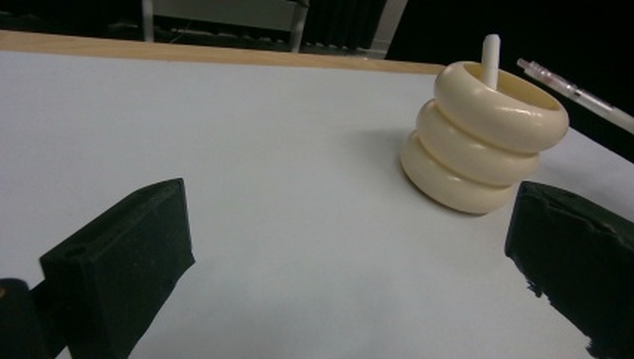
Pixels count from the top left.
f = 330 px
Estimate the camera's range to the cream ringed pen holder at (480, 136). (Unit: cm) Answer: I'd estimate 23.4 cm.
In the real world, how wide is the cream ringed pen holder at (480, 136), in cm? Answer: I'd say 9.9 cm.
